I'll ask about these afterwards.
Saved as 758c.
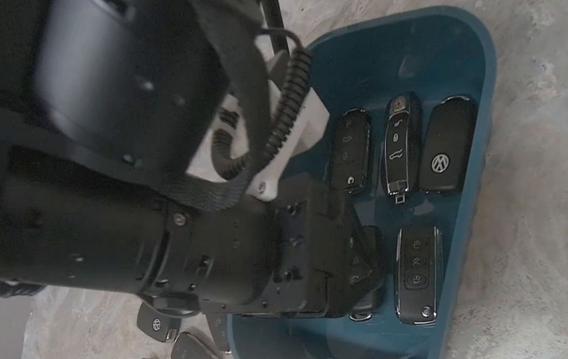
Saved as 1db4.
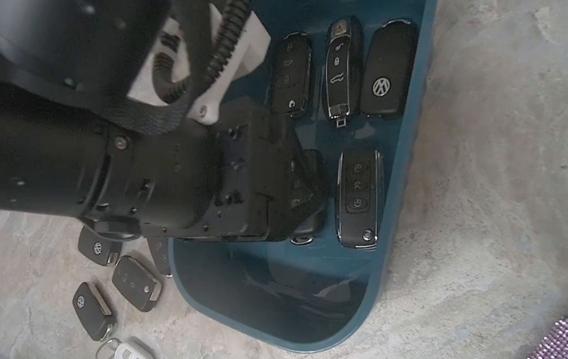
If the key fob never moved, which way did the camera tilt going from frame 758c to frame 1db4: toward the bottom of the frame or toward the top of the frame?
toward the bottom of the frame
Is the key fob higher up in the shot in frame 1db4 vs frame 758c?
yes
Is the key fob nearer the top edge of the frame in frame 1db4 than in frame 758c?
yes
